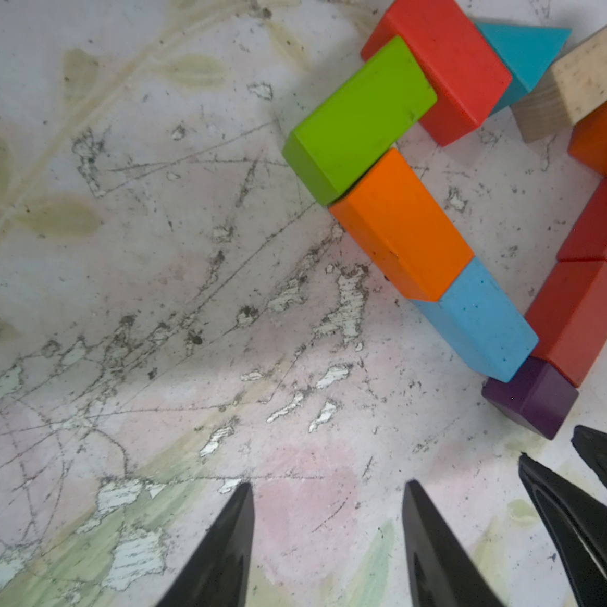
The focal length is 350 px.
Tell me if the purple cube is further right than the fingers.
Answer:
Yes.
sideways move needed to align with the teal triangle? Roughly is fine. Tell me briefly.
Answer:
For the teal triangle: 0.09 metres right.
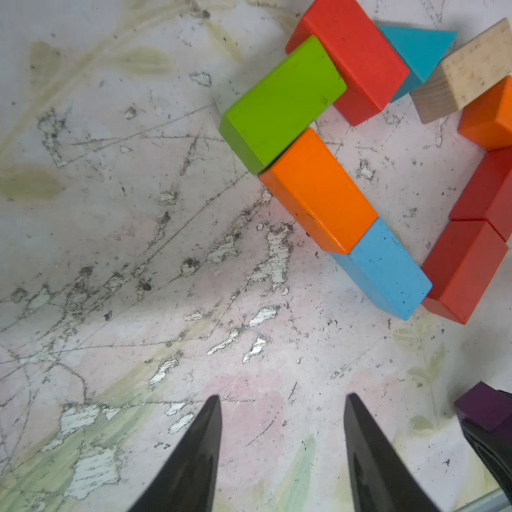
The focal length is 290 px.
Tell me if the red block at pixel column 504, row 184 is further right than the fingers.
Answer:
Yes.
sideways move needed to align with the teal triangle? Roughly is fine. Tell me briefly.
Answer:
For the teal triangle: 0.08 metres right.
